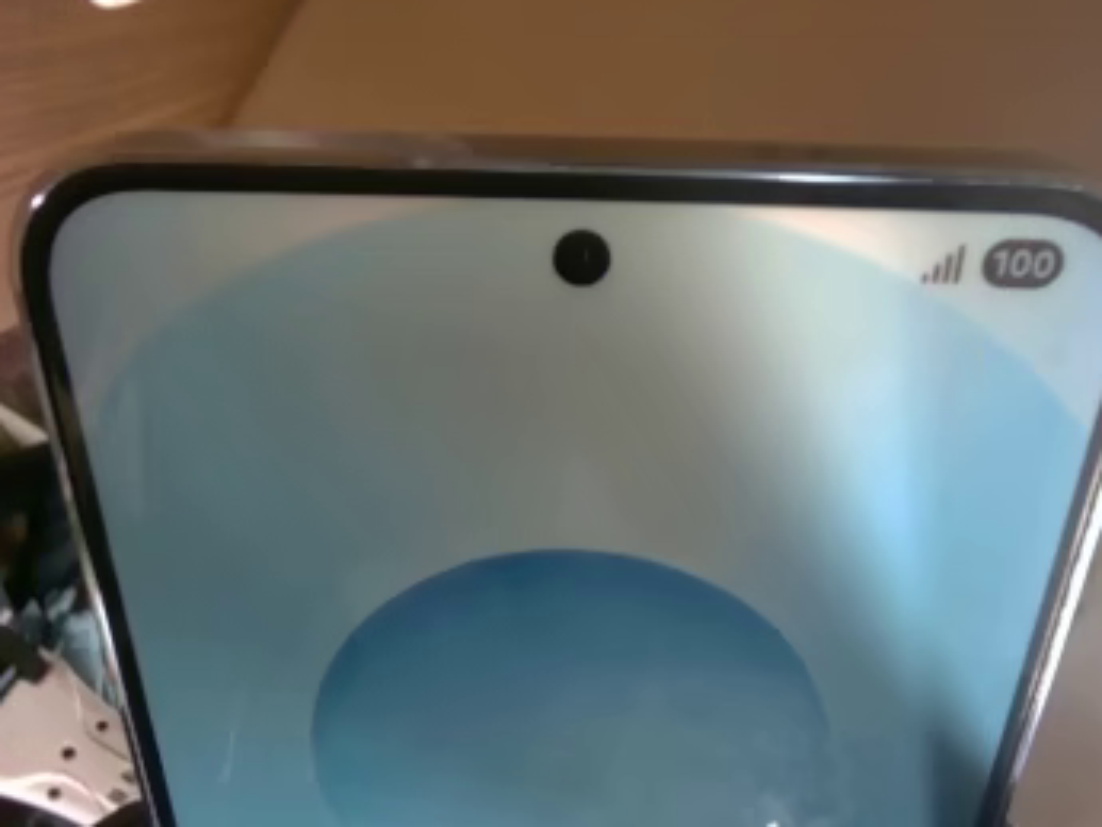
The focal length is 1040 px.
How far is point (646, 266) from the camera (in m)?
0.067
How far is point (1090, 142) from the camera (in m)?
0.796
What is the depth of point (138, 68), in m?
0.606
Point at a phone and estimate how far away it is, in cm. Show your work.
Pixel: (586, 451)
Edges: (100, 601), (1071, 601)
Span in the image = 1071 - 100 = 971 px
Real span ≈ 7.3 cm
Distance = focal length * real span / span in the image = 1040 * 7.3 / 971 = 7.8 cm
